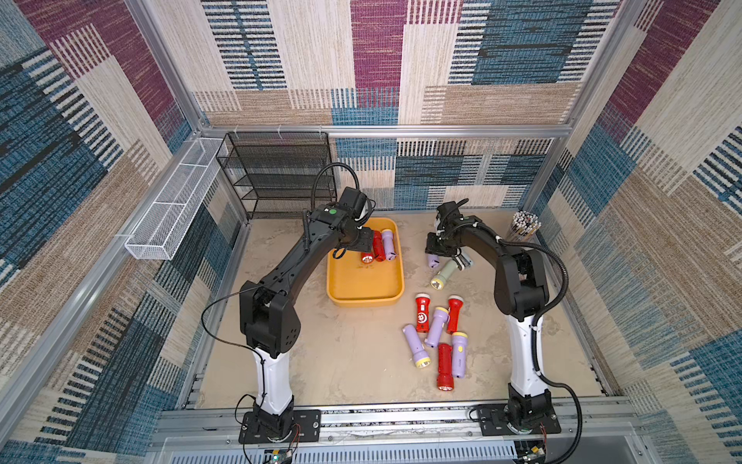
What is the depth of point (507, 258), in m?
0.608
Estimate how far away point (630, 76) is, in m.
0.745
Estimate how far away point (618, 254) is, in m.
0.793
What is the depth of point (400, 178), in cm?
114.2
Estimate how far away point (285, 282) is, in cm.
51.4
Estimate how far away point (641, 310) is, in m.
0.730
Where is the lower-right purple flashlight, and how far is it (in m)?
(460, 340), 0.844 m
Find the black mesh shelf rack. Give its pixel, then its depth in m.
(276, 174), 1.114 m
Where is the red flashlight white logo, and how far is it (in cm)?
(422, 301), 93.4 cm
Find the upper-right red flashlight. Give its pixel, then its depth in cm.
(454, 303), 92.6 cm
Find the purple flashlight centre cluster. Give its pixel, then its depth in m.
(440, 317), 0.898 m
